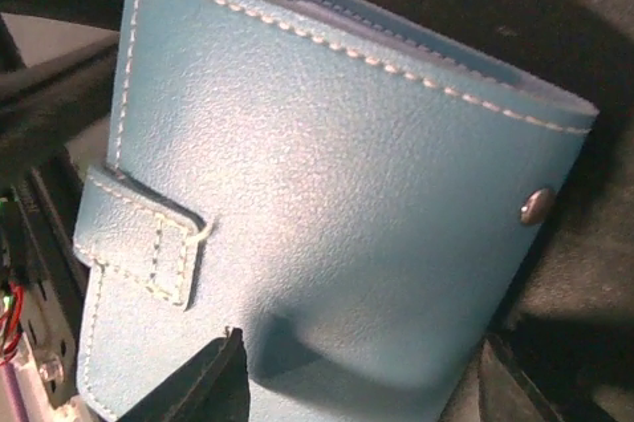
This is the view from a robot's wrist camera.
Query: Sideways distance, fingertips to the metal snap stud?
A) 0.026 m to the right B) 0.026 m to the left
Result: A
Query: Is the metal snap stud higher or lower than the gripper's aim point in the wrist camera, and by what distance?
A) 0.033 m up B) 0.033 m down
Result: A
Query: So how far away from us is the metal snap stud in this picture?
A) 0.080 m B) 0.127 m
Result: A
